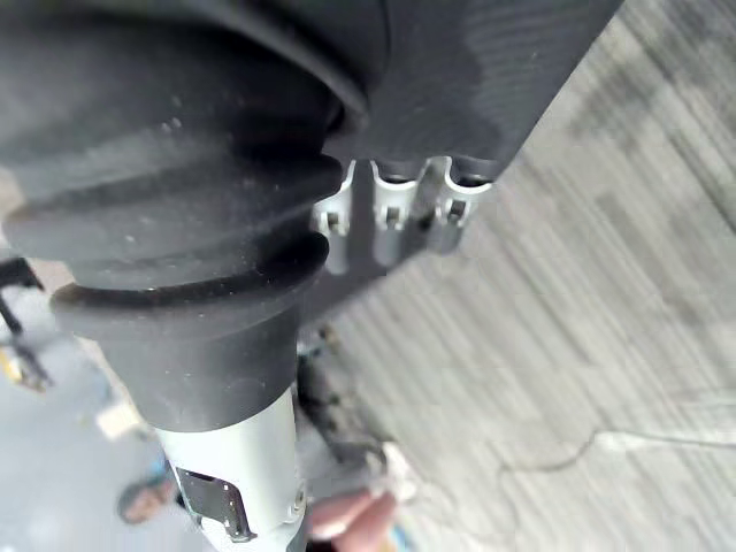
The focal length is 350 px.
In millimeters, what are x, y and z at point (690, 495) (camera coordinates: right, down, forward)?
(746, 459, 745)

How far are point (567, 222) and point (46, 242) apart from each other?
0.769 metres

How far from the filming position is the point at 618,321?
688 millimetres

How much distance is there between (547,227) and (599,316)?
217 millimetres

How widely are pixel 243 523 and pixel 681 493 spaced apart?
110.3 cm

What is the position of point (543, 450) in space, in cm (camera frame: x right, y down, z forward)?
(55.0, 47.4, 101.5)

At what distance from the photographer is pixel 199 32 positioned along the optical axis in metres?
0.036

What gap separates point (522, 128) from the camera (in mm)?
82

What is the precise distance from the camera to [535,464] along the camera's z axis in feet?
3.503

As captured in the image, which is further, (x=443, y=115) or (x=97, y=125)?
(x=443, y=115)

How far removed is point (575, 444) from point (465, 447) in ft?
1.517

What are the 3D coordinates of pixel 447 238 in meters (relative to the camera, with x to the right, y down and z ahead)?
(0.044, -0.024, 0.165)

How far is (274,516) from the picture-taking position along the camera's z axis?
3.35 inches

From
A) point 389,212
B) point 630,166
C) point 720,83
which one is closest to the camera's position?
point 389,212

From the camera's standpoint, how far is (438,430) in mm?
1386

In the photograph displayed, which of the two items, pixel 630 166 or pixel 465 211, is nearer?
pixel 465 211

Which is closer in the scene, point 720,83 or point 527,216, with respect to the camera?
point 720,83

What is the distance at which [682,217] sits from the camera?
1.759 feet

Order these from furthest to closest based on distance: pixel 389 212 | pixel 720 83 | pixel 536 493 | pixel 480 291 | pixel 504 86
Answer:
pixel 536 493
pixel 480 291
pixel 720 83
pixel 389 212
pixel 504 86

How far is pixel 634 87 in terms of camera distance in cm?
49.9

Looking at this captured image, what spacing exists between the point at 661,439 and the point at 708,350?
25.8 centimetres

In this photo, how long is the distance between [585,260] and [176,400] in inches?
30.66

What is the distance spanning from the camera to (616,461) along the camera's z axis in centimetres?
84.9
